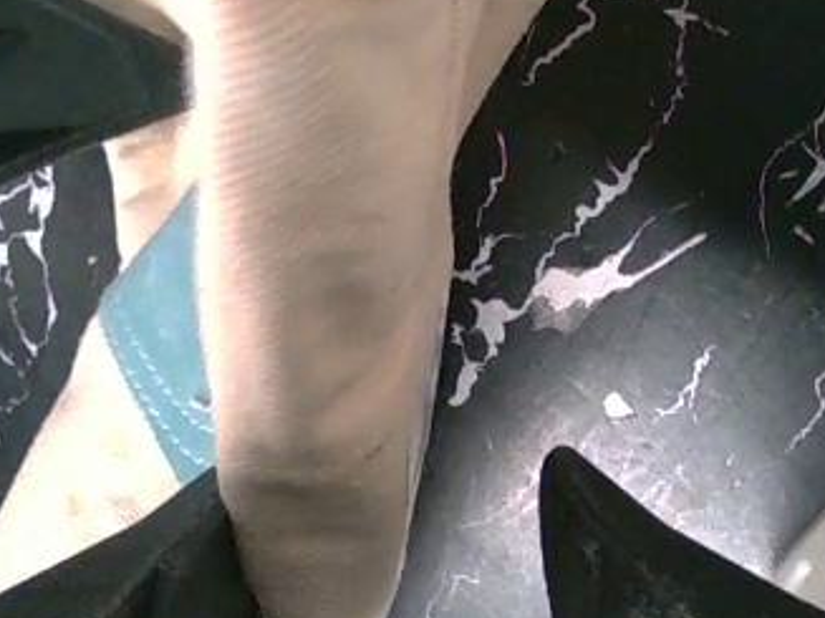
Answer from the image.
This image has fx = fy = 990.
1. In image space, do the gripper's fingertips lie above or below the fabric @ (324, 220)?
below
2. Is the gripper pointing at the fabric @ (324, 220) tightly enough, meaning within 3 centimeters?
nope
